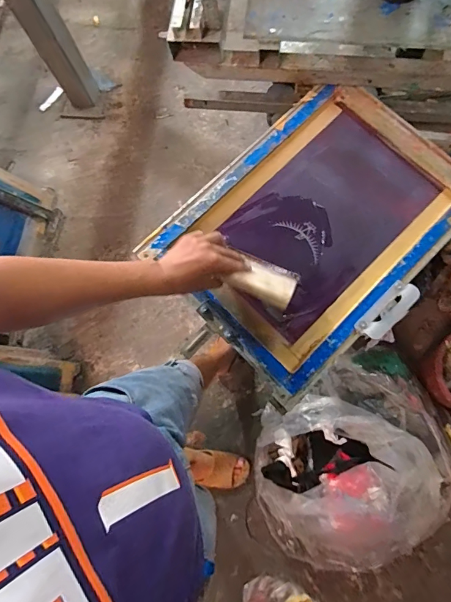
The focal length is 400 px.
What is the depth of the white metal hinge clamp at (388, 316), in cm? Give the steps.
Endpoints: (415, 286), (366, 338)
Physical size: about 12.4 cm
Size in pixels = sqrt((415 - 366)^2 + (338 - 286)^2) = 71 px
Depth = focal length * physical size / size in pixels = 400 * 12.4 / 71 = 69.9 cm
